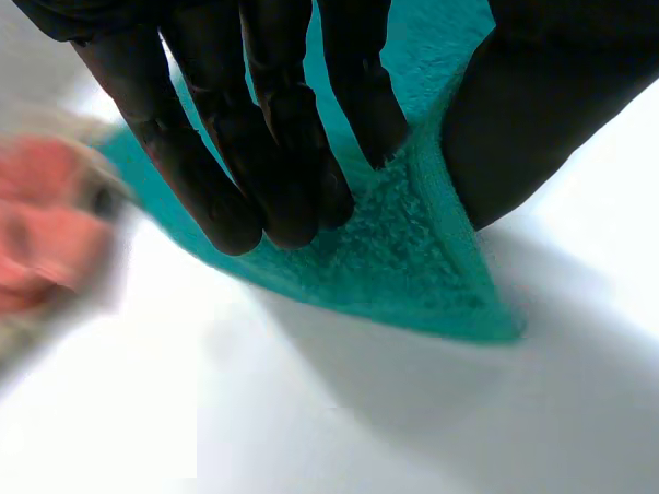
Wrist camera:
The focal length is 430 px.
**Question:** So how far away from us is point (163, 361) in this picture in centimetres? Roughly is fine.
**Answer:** Roughly 23cm

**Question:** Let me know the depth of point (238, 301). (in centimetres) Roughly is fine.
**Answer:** Roughly 23cm

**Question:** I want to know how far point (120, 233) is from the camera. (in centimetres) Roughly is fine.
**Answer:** Roughly 29cm

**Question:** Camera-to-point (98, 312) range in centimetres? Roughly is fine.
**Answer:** Roughly 26cm

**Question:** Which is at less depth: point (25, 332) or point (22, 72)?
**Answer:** Point (25, 332)

